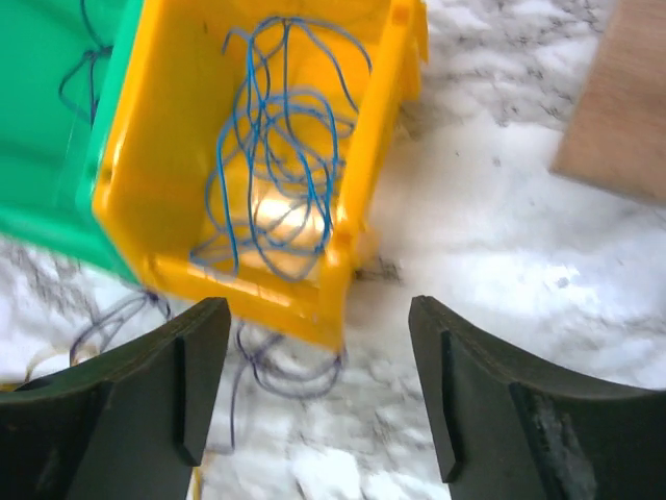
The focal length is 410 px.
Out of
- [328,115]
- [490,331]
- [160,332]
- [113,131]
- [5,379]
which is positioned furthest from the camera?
[5,379]

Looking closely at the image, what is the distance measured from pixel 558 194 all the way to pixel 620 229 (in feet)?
0.112

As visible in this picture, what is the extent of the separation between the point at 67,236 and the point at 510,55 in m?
0.264

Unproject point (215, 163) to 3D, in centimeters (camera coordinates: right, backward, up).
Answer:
(-7.3, -24.9, 5.4)

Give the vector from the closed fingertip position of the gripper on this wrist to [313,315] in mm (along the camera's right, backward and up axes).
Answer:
(-4, -43, -10)

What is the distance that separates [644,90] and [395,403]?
199mm

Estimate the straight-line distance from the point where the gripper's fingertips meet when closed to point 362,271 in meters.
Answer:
0.087

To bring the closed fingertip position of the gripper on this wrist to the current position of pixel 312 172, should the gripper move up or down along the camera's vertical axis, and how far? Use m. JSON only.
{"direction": "up", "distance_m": 0.066}

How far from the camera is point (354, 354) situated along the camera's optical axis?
232 millimetres

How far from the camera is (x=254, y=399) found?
0.808 ft

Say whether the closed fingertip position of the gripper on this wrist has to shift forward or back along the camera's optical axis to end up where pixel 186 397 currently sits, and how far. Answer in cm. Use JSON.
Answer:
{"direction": "back", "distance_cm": 4.3}

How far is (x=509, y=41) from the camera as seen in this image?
0.218 metres

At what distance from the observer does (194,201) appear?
9.36 inches

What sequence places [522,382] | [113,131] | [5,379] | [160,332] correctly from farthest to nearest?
[5,379] → [113,131] → [160,332] → [522,382]

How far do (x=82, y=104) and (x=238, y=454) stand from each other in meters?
0.252

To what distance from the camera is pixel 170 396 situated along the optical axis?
0.315ft

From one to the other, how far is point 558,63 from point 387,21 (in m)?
0.112

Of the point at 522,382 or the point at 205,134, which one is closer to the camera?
the point at 522,382

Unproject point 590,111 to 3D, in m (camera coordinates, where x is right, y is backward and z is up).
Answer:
(0.124, -0.196, 0.068)

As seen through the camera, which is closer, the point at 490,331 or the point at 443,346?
the point at 443,346

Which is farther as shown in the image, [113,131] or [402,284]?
[402,284]

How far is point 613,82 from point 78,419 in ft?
0.796

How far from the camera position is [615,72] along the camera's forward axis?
194mm

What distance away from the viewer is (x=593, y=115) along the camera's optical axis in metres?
0.196

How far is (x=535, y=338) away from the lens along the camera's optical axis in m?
0.210

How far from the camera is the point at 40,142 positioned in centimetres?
26.2

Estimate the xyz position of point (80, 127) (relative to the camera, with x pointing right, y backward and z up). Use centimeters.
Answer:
(-17.4, -27.6, 8.5)
